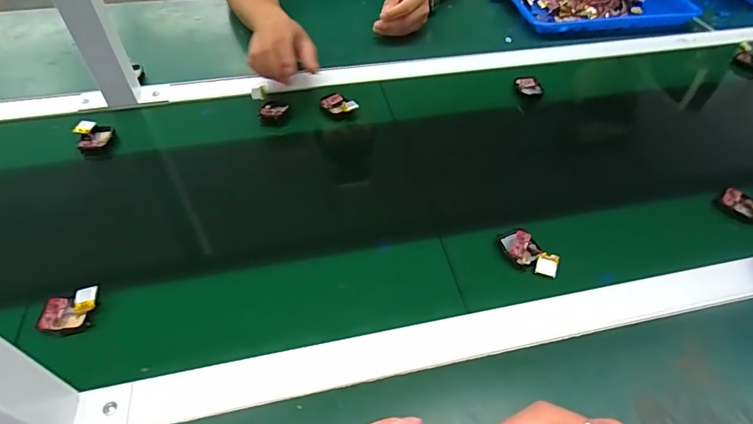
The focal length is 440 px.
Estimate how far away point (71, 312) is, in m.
0.394
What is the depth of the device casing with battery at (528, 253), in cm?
46.1
